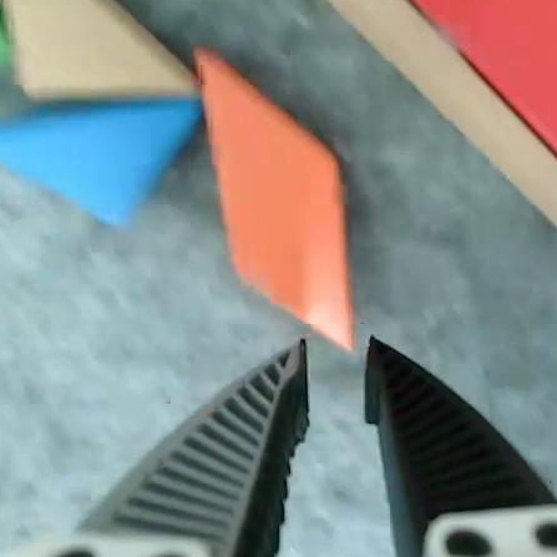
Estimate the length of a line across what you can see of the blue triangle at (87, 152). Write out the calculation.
Physical size ≈ 2.1 cm
Edge pixels: (85, 105), (91, 212)
Size in the image = √((91 - 85)² + (212 - 105)²) = 107 px
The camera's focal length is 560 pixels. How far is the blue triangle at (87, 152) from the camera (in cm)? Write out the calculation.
Distance = focal length · physical size / size in the image = 560 · 2.1 / 107 = 11.0 cm
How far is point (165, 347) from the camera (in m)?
0.15
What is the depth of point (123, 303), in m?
0.14
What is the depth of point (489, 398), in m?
0.16
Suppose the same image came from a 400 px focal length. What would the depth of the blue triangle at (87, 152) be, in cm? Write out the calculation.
Distance = focal length · physical size / size in the image = 400 · 2.1 / 107 = 7.9 cm
